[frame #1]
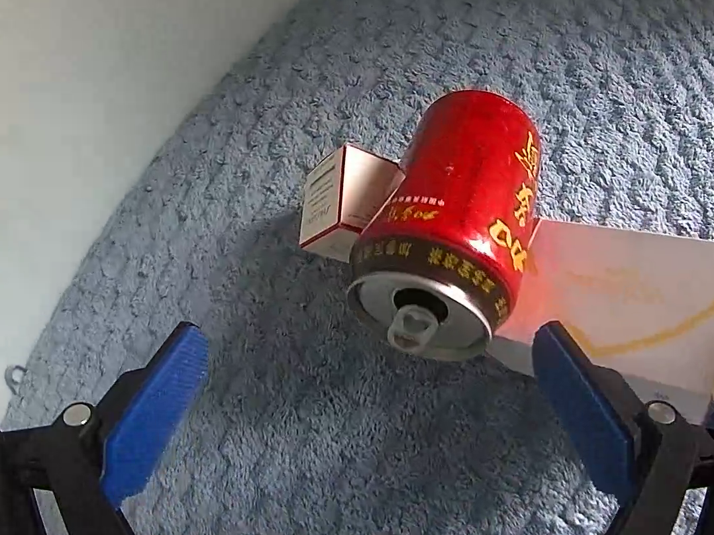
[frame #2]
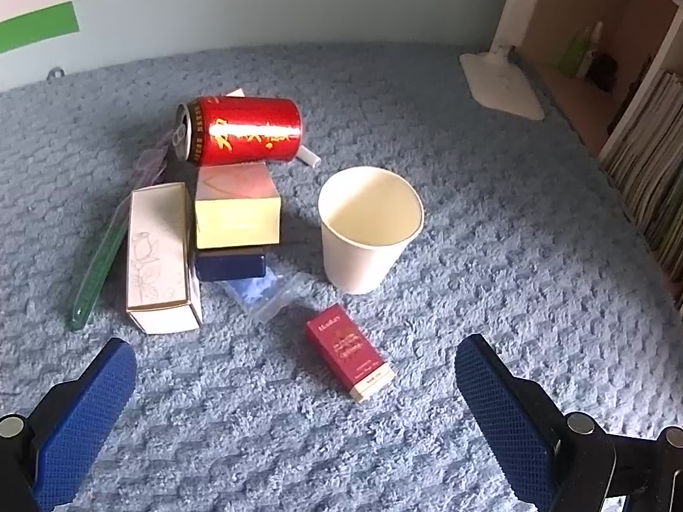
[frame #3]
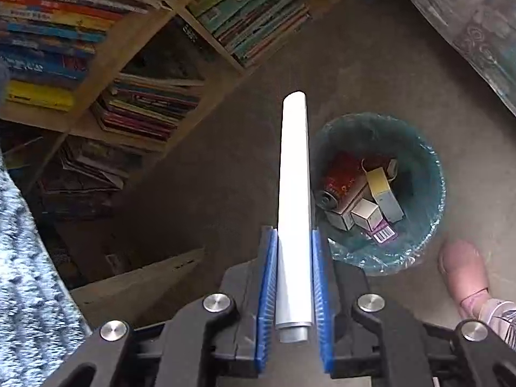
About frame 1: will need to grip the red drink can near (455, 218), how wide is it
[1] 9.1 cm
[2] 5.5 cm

2

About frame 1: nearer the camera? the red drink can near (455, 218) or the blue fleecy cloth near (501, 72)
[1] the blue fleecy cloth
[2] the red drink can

2

